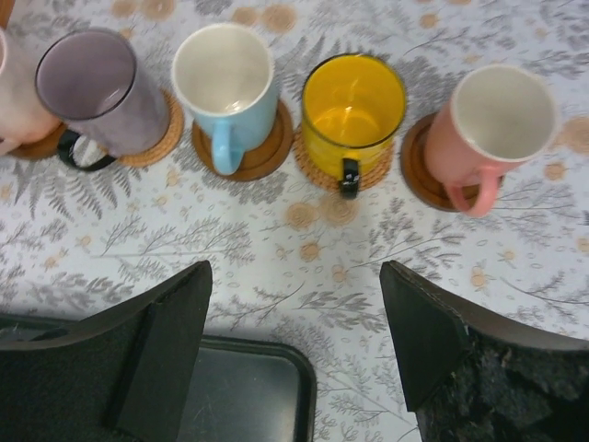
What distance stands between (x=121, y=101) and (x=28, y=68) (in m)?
0.120

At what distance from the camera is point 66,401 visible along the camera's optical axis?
0.060 meters

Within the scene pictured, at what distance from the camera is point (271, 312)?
356 millimetres

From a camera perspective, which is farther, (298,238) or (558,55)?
(558,55)

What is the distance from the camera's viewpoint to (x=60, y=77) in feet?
1.054

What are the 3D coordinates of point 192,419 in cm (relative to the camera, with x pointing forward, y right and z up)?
(33.7, -9.9, -18.3)

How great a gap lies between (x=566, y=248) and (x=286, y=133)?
31.0 centimetres

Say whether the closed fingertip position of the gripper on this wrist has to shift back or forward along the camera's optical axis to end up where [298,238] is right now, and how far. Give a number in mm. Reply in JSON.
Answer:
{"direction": "forward", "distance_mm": 220}

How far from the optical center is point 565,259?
0.361m

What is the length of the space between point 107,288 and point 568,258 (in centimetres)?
46.9

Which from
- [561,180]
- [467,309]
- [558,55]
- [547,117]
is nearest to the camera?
[467,309]

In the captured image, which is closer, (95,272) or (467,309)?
(467,309)

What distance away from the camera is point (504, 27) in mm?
415

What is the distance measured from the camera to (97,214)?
0.378 meters

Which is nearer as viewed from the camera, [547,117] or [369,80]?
[547,117]

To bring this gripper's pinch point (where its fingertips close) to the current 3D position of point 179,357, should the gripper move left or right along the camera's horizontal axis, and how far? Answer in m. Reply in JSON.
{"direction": "left", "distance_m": 0.036}

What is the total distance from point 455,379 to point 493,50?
0.446 meters

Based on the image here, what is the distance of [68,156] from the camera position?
30.5 centimetres

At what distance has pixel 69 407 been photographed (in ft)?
0.201

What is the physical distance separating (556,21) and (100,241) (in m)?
0.568

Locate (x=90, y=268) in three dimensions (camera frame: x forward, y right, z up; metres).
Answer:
(0.367, -0.213, -0.044)

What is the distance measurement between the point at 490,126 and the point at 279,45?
0.808 ft

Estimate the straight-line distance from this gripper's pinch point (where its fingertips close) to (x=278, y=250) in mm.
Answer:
219

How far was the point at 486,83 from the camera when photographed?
28.9cm

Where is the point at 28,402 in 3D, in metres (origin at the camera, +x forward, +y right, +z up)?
(0.055, -0.041, -0.027)

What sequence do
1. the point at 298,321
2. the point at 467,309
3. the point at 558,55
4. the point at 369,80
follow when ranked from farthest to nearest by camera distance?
the point at 558,55 > the point at 298,321 > the point at 369,80 > the point at 467,309

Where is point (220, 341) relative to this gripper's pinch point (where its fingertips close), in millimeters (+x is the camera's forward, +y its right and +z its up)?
(183, -71, -88)
